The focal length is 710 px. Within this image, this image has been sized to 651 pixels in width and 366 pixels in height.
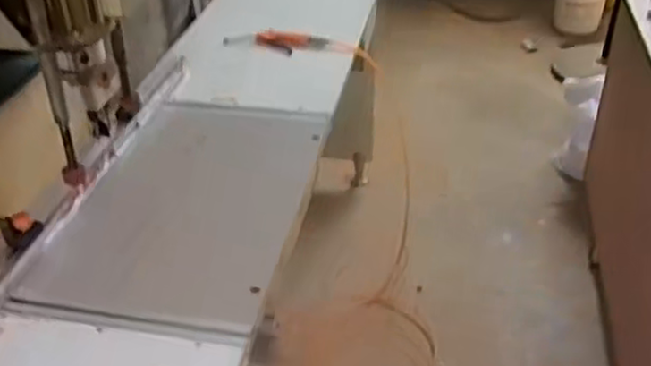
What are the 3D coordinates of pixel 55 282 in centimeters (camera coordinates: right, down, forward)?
(-43.8, 16.1, 112.6)

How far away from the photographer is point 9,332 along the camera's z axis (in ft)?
3.32

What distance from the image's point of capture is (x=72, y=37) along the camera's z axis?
107.4 centimetres

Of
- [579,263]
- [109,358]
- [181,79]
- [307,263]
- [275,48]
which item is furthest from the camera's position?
[579,263]

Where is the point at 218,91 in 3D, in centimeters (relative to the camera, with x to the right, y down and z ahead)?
(-23.6, -20.1, 156.0)

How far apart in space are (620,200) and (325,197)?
0.91m

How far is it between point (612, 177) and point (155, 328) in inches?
63.45

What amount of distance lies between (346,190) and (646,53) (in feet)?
3.59

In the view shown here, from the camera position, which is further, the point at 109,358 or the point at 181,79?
the point at 181,79

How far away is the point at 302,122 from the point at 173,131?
0.873ft

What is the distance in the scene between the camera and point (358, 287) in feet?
6.65

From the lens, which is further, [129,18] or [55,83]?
[129,18]

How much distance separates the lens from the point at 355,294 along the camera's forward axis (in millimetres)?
2023

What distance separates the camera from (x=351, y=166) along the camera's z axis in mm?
2636

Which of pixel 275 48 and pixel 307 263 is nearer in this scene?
pixel 275 48

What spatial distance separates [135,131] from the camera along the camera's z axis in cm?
142.4

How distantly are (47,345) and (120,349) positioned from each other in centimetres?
10.7

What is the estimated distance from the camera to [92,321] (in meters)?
1.04

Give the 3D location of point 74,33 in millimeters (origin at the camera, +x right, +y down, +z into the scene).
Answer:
(-383, -228, 1071)

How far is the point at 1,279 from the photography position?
1.07 m

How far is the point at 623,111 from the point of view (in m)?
2.15

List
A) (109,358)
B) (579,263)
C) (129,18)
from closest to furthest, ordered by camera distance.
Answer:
(109,358), (129,18), (579,263)

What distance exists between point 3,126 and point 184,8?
1.53 meters
